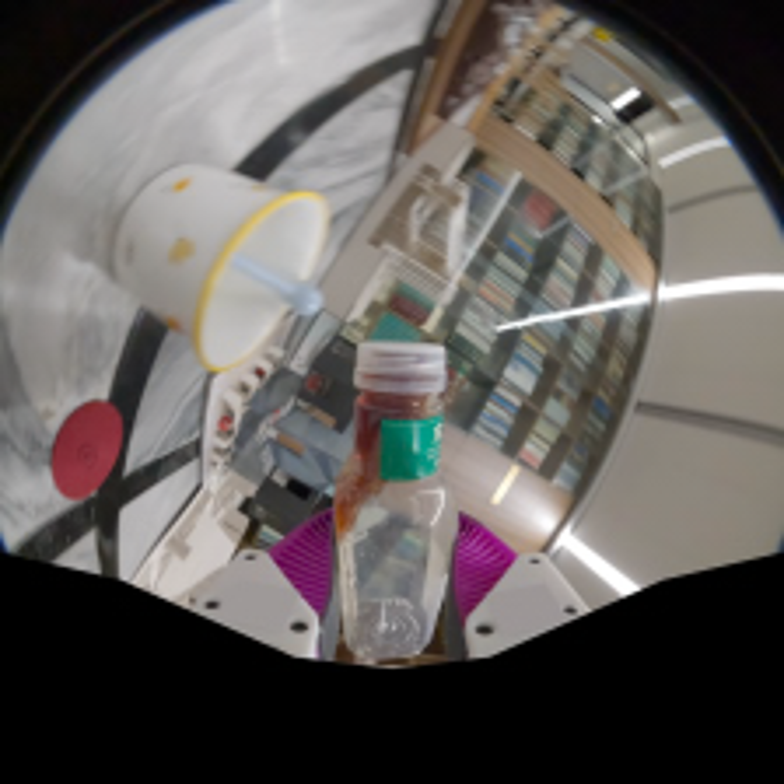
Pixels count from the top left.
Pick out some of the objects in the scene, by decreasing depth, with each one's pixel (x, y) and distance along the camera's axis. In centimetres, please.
- bookshelf: [551, 397]; 227.8 cm
- white cup: [176, 246]; 8.7 cm

